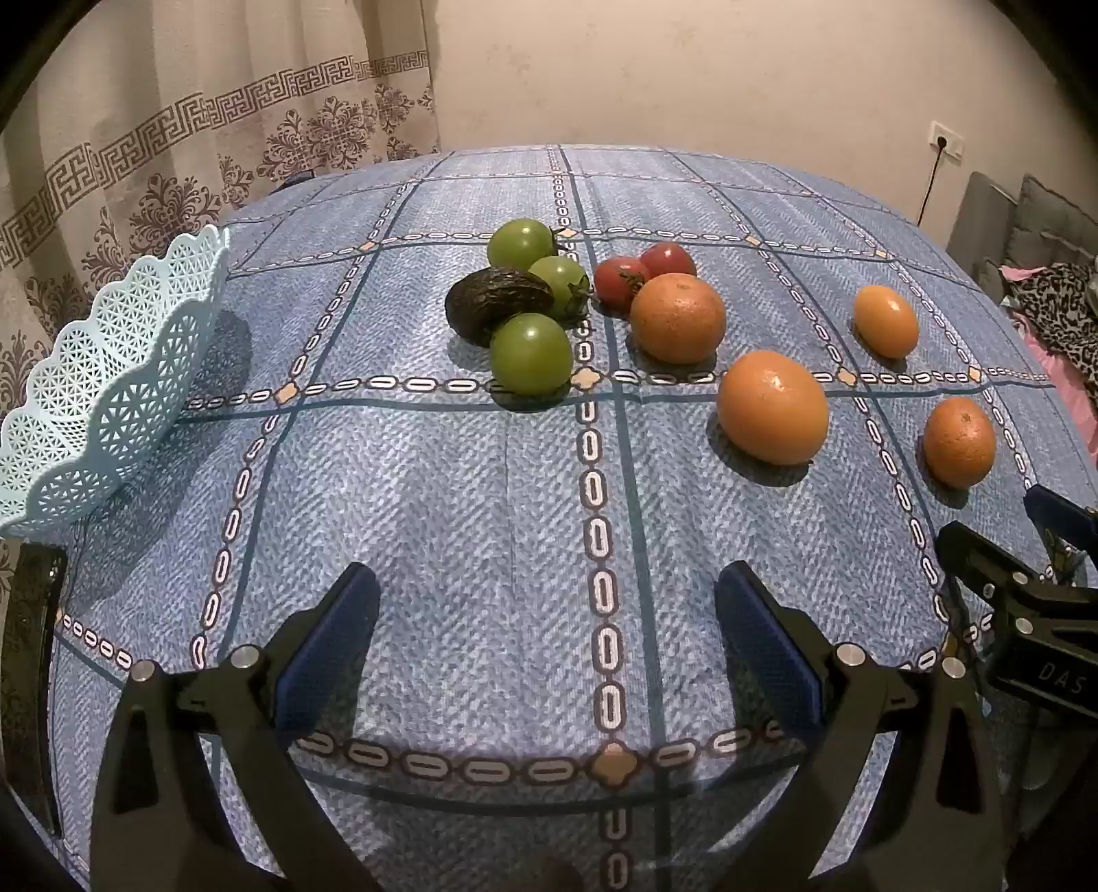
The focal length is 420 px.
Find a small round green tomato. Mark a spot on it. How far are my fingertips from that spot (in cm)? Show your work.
Where the fingertips would meet: at (544, 561), depth ≈ 13.1 cm
Small round green tomato: at (532, 348), depth ≈ 14.0 cm
Ahead = object depth - fingertip depth = 14.0 - 13.1 = 0.9 cm
Right of the fingertips ≈ -0.4 cm
Down from the fingertips ≈ -7.0 cm
Total distance = √(ahead² + right² + down²) = √(0.9² + (-0.4)² + (-7.0)²) = 7.1 cm
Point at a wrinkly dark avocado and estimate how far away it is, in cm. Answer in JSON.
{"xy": [486, 298], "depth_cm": 14.5}
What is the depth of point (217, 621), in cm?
9.9
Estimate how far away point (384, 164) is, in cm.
38.0
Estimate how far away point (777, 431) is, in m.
0.118
